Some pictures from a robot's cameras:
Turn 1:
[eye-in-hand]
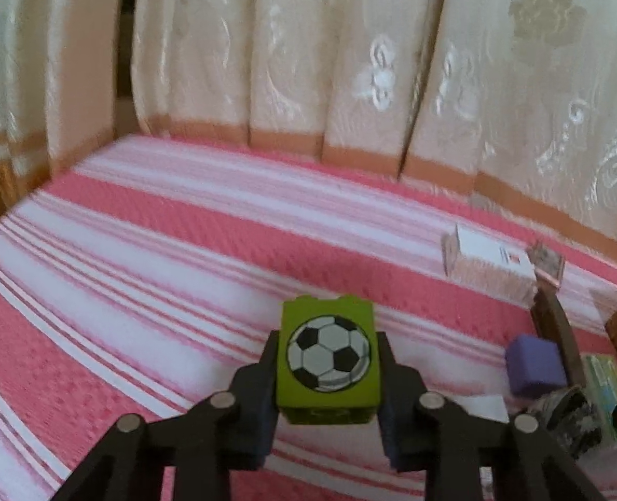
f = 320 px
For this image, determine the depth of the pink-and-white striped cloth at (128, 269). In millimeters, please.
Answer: 192mm
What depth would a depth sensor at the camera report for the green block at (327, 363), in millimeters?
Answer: 90mm
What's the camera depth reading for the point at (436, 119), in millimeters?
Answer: 297mm
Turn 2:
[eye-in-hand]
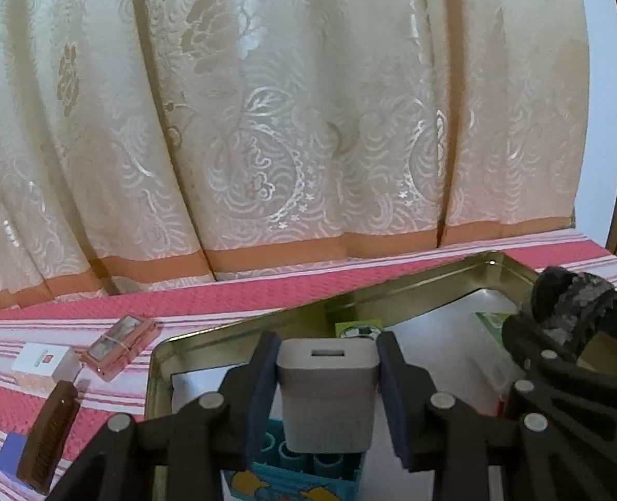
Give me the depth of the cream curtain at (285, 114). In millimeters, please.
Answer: 270mm
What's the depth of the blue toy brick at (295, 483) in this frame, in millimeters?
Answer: 107mm
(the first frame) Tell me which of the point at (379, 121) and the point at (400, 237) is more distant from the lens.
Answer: the point at (379, 121)
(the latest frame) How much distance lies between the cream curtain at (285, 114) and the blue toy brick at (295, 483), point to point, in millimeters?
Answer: 275mm
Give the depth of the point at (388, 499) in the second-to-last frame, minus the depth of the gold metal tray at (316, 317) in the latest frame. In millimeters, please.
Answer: -118mm
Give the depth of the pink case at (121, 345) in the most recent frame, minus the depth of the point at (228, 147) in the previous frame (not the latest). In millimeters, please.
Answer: -147mm
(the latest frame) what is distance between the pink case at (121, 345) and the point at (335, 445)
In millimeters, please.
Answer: 214mm
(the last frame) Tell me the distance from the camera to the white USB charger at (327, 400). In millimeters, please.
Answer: 106mm
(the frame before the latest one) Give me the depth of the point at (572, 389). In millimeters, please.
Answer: 106mm
